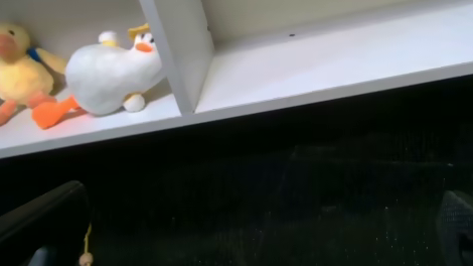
How far is the white duck at (112, 78) from the end effector fingertips?
Around 27.4 cm, I'd say.
Test item: indicate whether the yellow duck at (12, 71) is located left or right of the gripper.
Should be left.
How far forward is the yellow duck at (12, 71), measured from the fingertips along where the gripper points?
Something like 30.0 cm.
